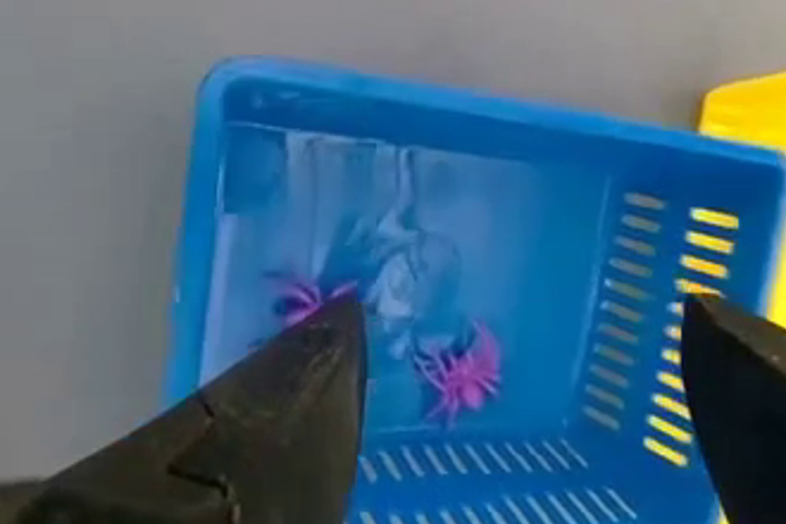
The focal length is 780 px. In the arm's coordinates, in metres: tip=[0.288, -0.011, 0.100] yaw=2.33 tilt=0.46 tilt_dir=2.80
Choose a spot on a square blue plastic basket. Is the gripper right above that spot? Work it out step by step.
Square blue plastic basket: at (408, 241)
Spot straight below the gripper: (323, 223)
Error right in the picture ≈ 0.025 m
Error up in the picture ≈ -0.007 m
Picture right, in the arm's axes = (cos(yaw), sin(yaw)) = (cos(2.33), sin(2.33)) = (-0.688, 0.725)
Picture up, in the arm's axes = (-sin(yaw), cos(yaw)) = (-0.725, -0.688)
Move = error right × picture right + error up × picture up = 0.025 × (-0.688, 0.725) + (-0.007) × (-0.725, -0.688) = (-0.012, 0.023) m
Goal = tip + move = (0.288, -0.011) + (-0.012, 0.023) = (0.276, 0.012) m
Distance to move = √((-0.012)² + 0.023²) = 0.026 m
Lined up (within 0.02 m)? 0.026 ≥ 0.02, so no
